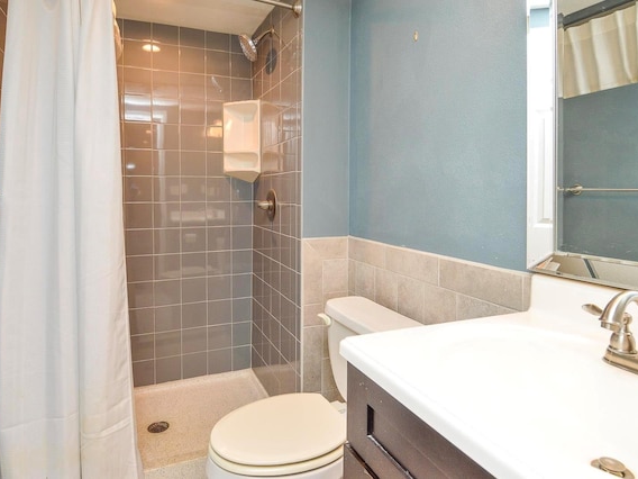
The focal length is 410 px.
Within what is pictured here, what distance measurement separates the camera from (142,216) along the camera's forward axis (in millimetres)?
2378

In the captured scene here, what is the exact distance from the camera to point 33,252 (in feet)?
4.07

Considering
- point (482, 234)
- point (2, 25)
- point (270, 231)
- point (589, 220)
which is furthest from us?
point (270, 231)

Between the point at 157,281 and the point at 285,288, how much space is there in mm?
913

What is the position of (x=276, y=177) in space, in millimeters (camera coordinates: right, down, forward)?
(-215, -320, 2082)

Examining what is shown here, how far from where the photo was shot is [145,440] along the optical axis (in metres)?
1.91

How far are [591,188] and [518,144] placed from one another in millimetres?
196

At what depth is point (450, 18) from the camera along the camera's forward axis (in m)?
1.19

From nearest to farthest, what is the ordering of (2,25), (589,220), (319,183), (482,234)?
(589,220)
(482,234)
(2,25)
(319,183)

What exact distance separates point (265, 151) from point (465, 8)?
1322 mm

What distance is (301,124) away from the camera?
1.75 m

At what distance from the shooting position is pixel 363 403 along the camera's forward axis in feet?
2.49

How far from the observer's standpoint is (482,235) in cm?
111

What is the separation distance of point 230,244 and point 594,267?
2068mm

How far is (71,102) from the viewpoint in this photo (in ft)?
4.12

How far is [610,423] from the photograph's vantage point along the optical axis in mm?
590

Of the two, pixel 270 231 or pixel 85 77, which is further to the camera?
pixel 270 231

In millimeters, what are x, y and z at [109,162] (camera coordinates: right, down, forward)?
(-660, -243, 1295)

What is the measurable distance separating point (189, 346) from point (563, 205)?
2.23 meters

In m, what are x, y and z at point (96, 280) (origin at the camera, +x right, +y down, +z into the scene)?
(-0.69, 0.13, 1.28)

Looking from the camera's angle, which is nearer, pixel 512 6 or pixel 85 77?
pixel 512 6

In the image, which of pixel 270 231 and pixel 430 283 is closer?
pixel 430 283

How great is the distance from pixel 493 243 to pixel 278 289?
1264 mm
